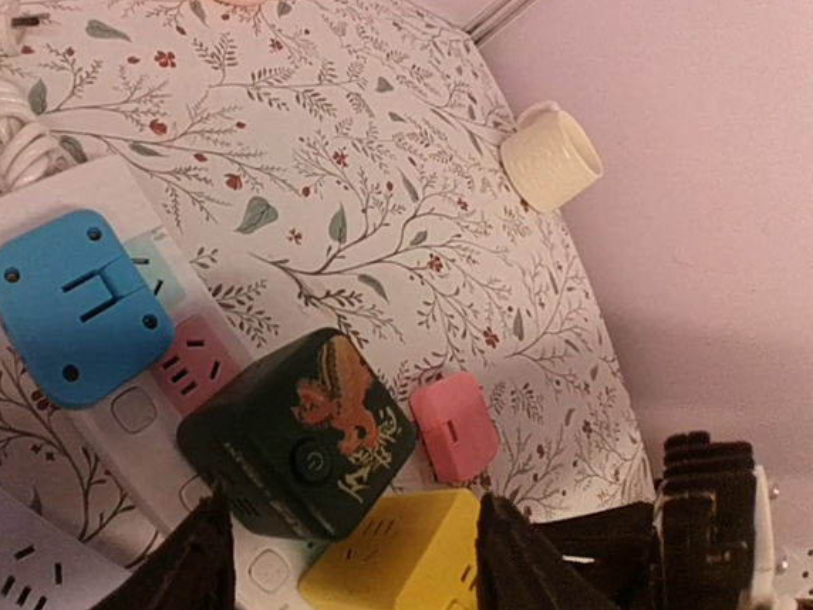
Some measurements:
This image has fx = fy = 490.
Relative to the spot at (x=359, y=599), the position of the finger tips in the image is higher.
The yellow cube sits 7.4 cm from the gripper's fingertips.
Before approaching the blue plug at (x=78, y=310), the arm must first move 9.6 cm left and 1.2 cm up.
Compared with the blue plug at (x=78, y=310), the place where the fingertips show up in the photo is lower.
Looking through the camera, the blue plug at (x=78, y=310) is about 14.9 cm away.
